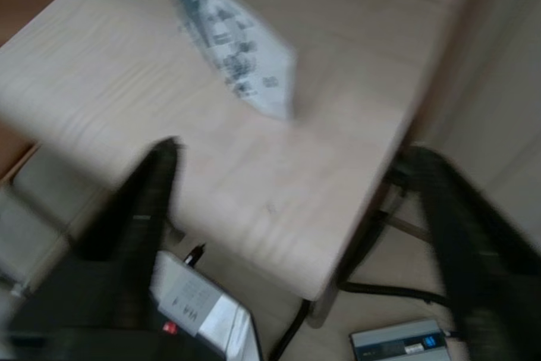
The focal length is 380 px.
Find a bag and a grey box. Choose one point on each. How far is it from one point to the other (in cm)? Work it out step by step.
Bag: pixel (238, 55), depth: about 36.3 cm
Grey box: pixel (401, 343), depth: about 99.6 cm
Offset across the image: about 69.0 cm
Depth offset = 99.6 - 36.3 = 63.3 cm
Total distance = sqrt(offset across the image^2 + depth offset^2) = sqrt(69.0^2 + 63.3^2) = 93.6 cm
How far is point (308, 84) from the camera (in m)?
0.398
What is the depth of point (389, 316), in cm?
105.9
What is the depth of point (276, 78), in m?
0.337
